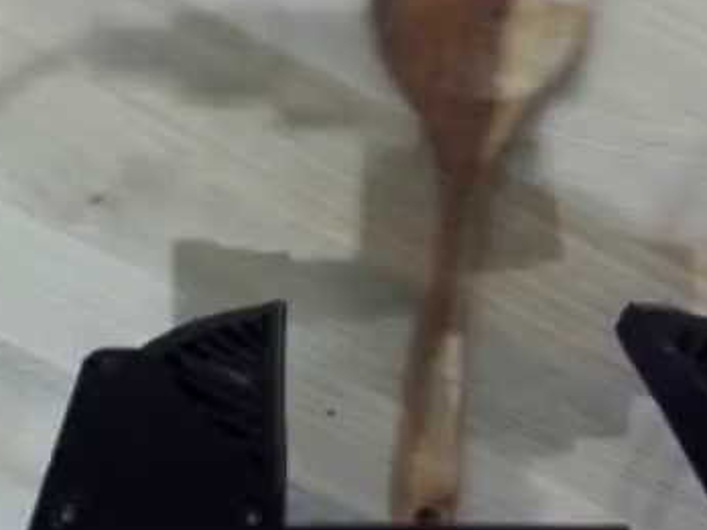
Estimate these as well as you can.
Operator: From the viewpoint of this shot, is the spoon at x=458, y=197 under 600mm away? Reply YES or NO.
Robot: YES
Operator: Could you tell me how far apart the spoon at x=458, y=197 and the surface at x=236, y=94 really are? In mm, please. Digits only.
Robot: 84
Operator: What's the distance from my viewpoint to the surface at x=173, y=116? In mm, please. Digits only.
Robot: 250
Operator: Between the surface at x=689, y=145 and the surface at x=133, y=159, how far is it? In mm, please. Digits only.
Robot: 192
